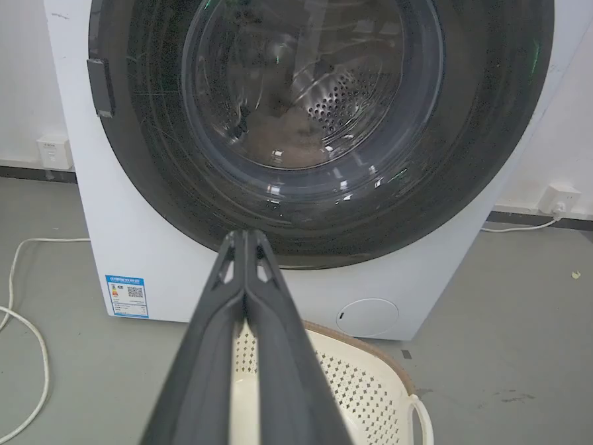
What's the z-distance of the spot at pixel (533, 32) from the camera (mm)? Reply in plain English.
I'd say 339 mm.

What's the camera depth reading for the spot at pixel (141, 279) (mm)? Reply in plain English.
547 mm or so.

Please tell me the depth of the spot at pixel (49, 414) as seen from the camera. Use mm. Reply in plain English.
About 461 mm.

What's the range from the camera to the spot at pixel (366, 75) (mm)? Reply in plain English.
The camera is 432 mm from the spot at pixel (366, 75).

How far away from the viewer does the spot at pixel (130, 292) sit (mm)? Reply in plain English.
About 562 mm.

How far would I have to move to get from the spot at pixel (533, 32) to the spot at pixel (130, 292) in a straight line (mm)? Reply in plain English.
Roughly 668 mm.

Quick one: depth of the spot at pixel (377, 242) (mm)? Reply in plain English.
477 mm from the camera.

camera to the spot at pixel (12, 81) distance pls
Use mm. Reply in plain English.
Estimated at 826 mm.

